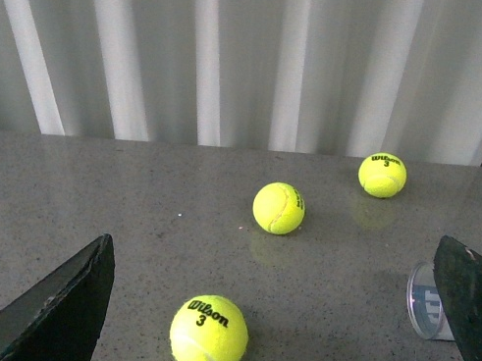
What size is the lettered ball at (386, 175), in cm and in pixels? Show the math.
Physical size ≈ 6.8 cm
Endpoints: (358, 175), (406, 175)
Apparent size = 406 − 358 = 48 px
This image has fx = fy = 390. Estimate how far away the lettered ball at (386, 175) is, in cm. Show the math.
Distance from the camera = focal length × physical size ÷ apparent size = 390 × 6.8 ÷ 48 = 55.2 cm
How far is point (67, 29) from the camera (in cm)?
63.8
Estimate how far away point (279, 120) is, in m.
0.686
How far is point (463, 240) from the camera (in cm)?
52.7
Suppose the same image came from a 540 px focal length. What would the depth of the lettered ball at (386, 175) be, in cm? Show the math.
Distance from the camera = focal length × physical size ÷ apparent size = 540 × 6.8 ÷ 48 = 76.5 cm
